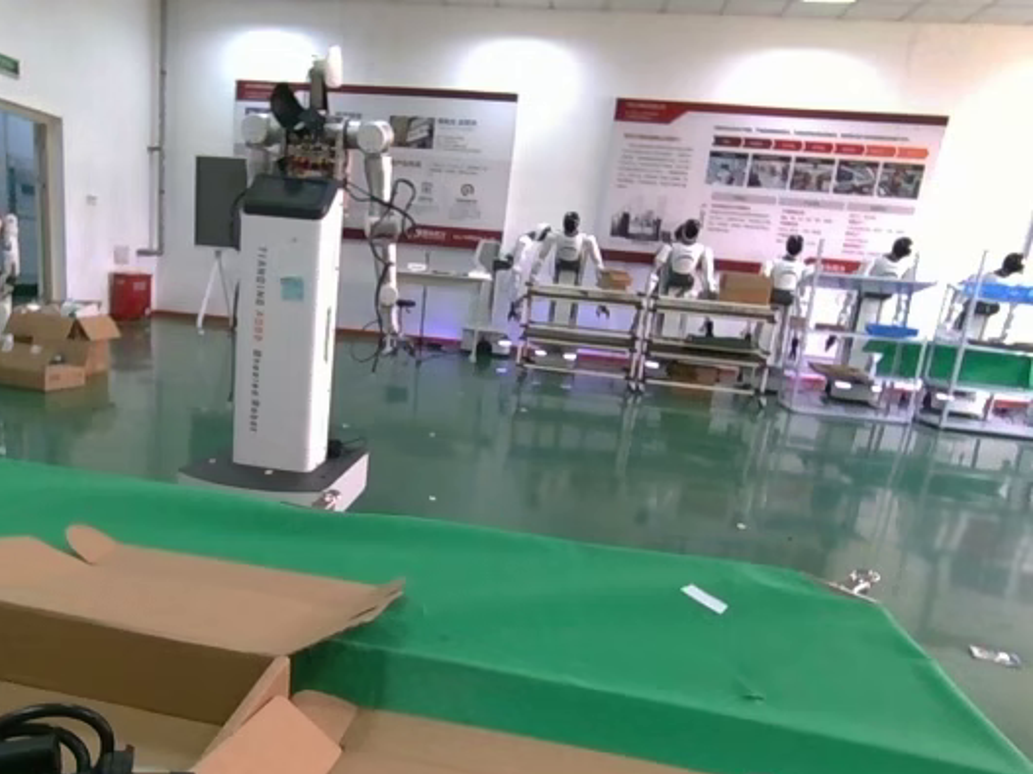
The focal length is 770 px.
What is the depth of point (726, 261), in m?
6.03
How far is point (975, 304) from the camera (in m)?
5.04
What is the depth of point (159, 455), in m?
3.59
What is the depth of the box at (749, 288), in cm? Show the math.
Physical size ~ 36.1 cm
Edge pixels: (721, 285), (772, 291)
Size in the image = sqrt((772 - 721)**2 + (291 - 285)**2) = 51 px
Depth = focal length * physical size / size in the image = 770 * 36.1 / 51 = 545.0 cm
